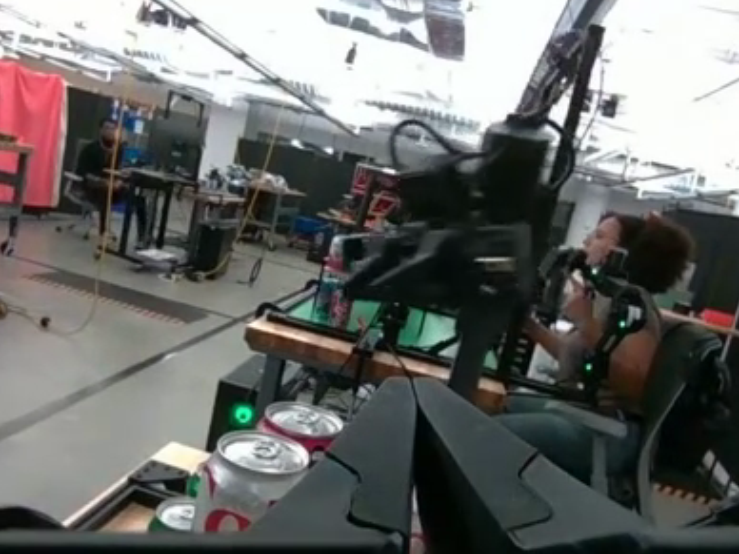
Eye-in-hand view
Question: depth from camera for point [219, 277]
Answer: 602.8 centimeters or so.

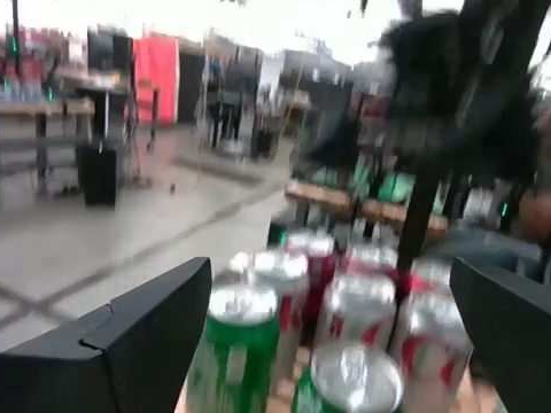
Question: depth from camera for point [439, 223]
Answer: 179.0 centimeters or so.

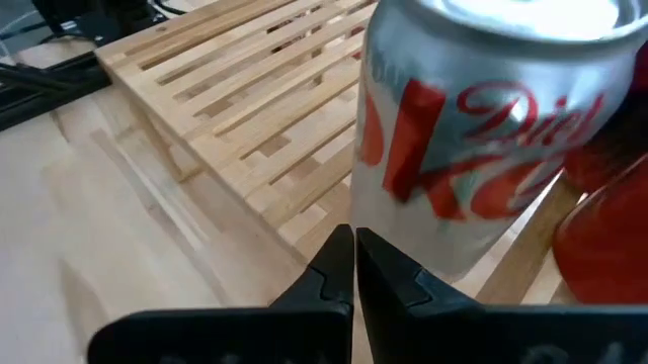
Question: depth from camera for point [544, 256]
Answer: 16.5 centimeters or so.

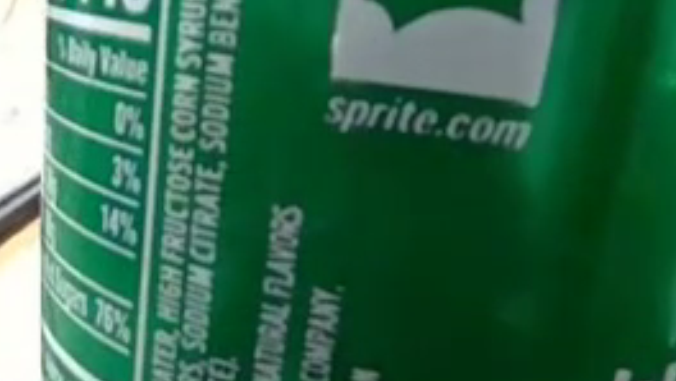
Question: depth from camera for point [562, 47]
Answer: 5.5 centimeters or so.

